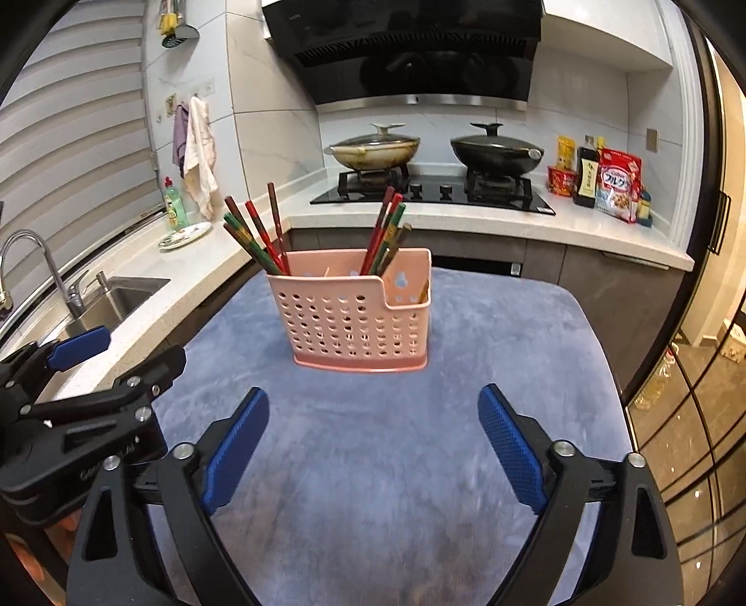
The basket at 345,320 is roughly 17.8 cm across.
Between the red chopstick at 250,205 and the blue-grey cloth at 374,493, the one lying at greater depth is the red chopstick.
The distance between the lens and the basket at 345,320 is 33.1 cm.
